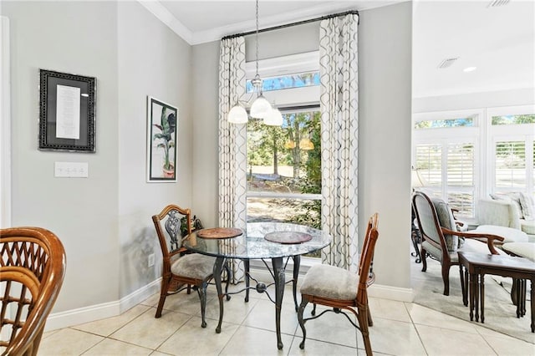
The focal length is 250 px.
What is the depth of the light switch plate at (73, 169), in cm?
211.9
